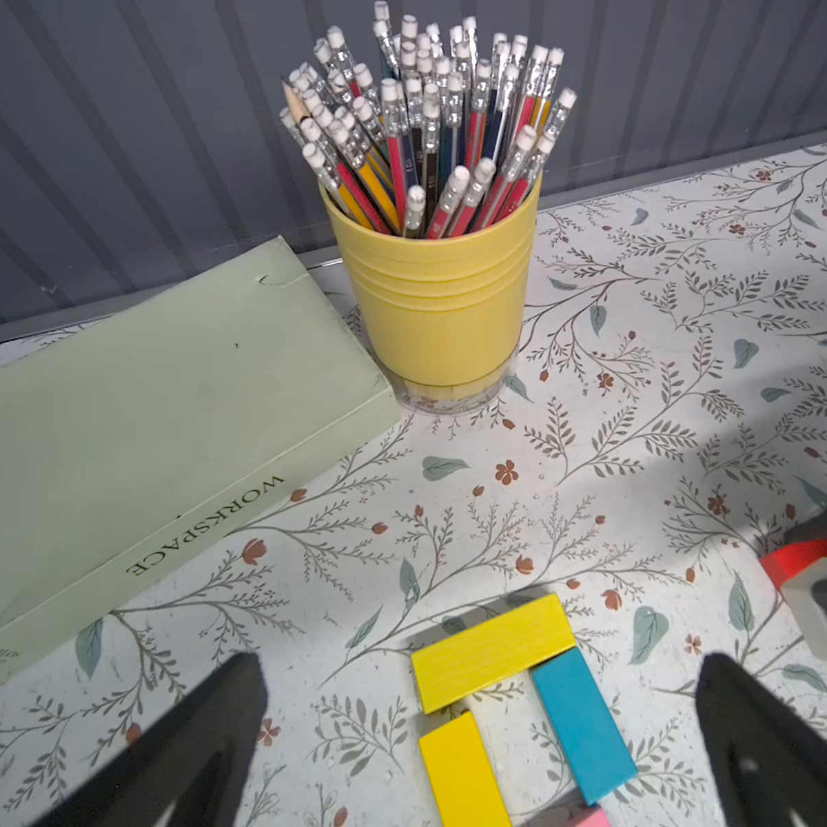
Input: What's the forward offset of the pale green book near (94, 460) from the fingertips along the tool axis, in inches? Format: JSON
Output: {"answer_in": 7.1}
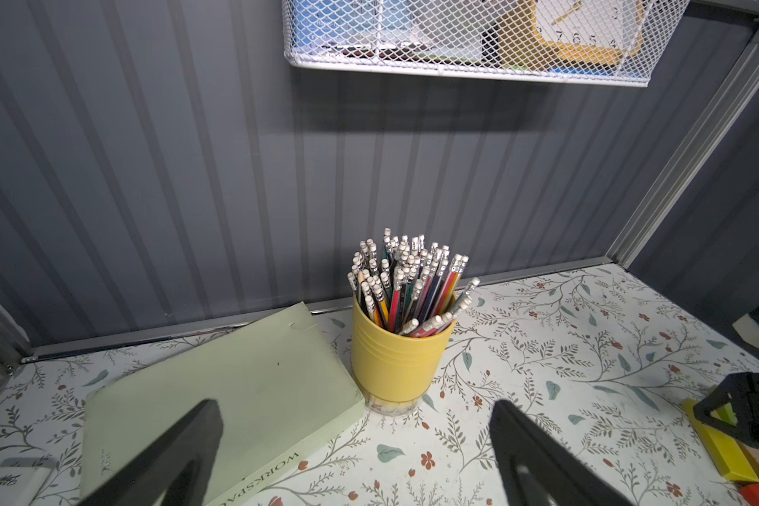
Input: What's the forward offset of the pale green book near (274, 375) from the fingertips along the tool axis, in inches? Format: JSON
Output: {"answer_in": 7.5}
